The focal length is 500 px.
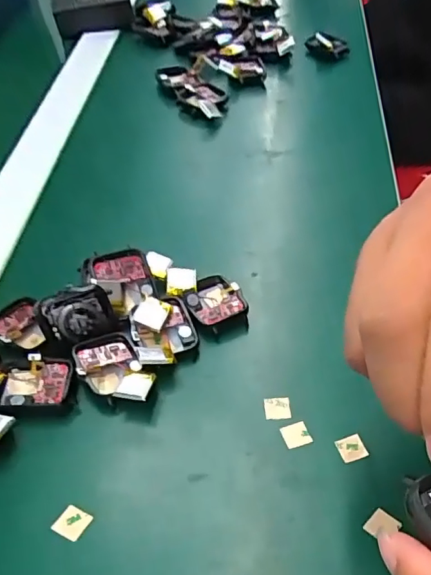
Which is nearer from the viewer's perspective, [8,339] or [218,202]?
[8,339]

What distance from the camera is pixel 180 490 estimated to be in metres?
0.256

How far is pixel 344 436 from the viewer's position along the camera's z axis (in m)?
0.274

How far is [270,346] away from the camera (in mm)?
336

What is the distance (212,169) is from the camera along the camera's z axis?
0.508 m

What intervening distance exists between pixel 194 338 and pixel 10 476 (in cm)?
13.4

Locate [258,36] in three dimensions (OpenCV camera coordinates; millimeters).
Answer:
(59, -265, 687)

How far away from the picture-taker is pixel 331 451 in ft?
0.876

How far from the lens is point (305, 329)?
347 mm

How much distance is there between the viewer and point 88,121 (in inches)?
21.85

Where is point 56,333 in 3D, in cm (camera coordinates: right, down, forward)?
(-9.4, 3.4, 32.7)

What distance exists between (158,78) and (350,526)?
1.696 feet

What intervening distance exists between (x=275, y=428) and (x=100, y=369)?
0.367 ft

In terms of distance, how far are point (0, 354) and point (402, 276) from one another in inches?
10.38

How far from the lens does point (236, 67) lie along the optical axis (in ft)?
2.075

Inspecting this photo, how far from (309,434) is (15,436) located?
0.167 meters

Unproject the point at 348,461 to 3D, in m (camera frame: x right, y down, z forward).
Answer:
(0.075, 0.098, 0.262)

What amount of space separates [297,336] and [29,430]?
17.5 cm

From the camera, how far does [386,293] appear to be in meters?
0.146
